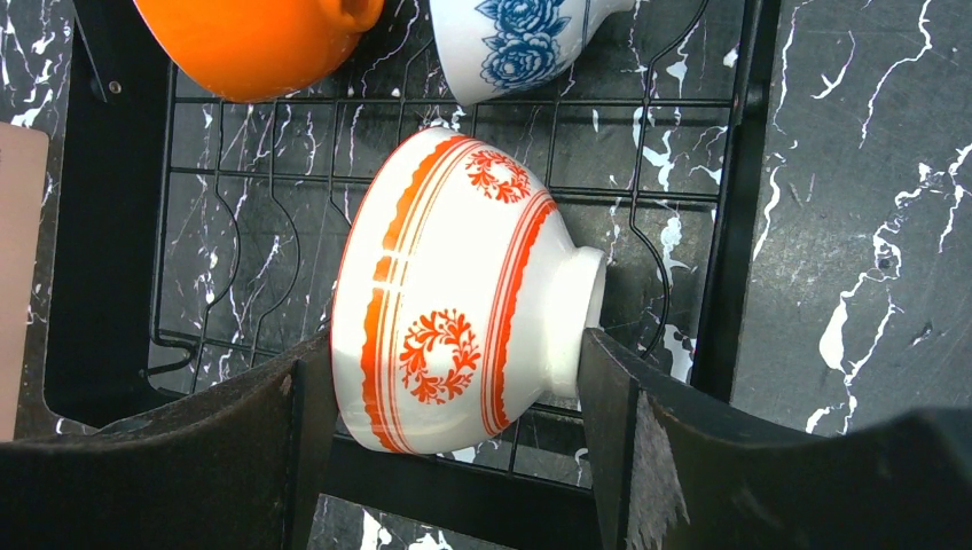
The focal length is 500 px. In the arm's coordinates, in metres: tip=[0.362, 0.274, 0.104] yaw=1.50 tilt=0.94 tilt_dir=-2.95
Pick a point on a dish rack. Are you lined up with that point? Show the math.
Dish rack: pixel (241, 224)
Where the gripper would land if it went straight down: (460, 338)
Offset right in the image ≈ -0.169 m
Offset up in the image ≈ 0.054 m
Image right, in the arm's axes = (cos(yaw), sin(yaw)) = (cos(1.50), sin(1.50)) = (0.071, 0.997)
Image up, in the arm's axes = (-sin(yaw), cos(yaw)) = (-0.997, 0.071)
Move = offset right × image right + offset up × image up = -0.169 × (0.071, 0.997) + 0.054 × (-0.997, 0.071) = (-0.066, -0.165) m
Goal = tip + move = (0.362, 0.274) + (-0.066, -0.165) = (0.296, 0.109) m
Length of the move = √((-0.066)² + (-0.165)²) = 0.178 m
Lined up (within 0.02 m)? 0.178 ≥ 0.02, so no
